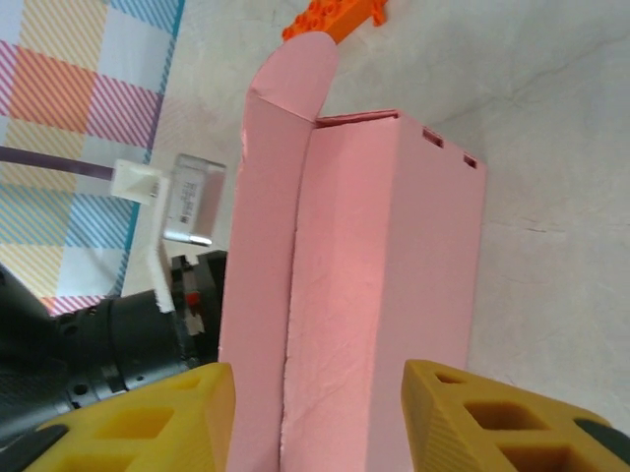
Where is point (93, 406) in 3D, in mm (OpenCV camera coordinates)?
(-40, 31, 70)

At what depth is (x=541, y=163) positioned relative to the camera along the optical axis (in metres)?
0.19

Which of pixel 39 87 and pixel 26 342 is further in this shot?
pixel 39 87

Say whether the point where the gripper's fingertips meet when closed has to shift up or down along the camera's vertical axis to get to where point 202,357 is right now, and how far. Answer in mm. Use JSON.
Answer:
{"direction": "down", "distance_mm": 23}

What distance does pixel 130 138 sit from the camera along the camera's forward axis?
1.933 ft

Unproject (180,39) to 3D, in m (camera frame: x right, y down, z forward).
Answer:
(-0.173, -0.264, 0.513)

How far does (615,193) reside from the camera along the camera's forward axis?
0.17 m

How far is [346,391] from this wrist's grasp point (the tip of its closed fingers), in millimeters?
56

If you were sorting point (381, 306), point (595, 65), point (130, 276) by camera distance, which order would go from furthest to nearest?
point (130, 276), point (595, 65), point (381, 306)

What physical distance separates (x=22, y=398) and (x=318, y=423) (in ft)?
0.42

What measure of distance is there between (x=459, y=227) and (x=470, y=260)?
0.03 meters

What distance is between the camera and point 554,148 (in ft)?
0.62

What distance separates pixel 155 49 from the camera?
1.861 ft

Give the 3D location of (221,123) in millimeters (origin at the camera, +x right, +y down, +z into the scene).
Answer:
(-96, -124, 418)

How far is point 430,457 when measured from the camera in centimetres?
7.4

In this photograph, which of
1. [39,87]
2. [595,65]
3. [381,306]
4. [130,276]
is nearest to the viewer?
[381,306]

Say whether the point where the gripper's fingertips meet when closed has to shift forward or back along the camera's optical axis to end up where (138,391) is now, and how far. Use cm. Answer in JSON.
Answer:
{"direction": "back", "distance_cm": 1.8}

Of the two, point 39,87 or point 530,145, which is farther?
point 39,87

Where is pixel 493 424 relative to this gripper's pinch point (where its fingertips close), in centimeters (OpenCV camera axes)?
(3.3, 0.0, -2.1)

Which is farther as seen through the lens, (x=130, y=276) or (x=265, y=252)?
(x=130, y=276)

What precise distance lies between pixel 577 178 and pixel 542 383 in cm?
10.0

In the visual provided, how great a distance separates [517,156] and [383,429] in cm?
15.1

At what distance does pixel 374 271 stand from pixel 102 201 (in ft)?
1.90

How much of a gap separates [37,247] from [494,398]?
656mm

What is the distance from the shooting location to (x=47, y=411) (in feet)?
0.58

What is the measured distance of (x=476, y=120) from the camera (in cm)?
21.8

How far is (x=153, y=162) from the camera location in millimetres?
551
